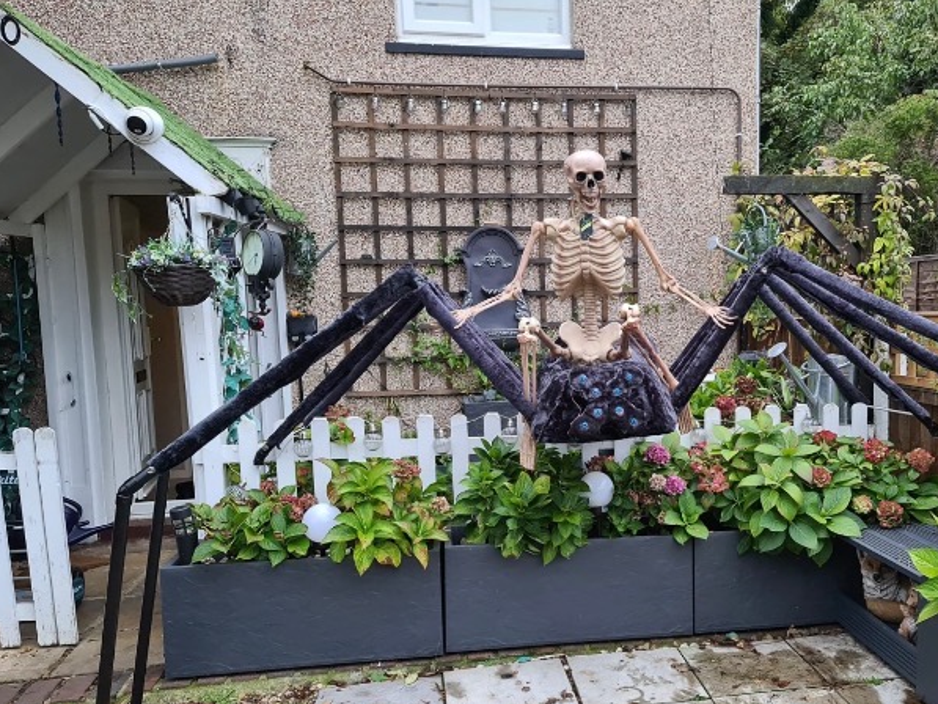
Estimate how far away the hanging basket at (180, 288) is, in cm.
373.2
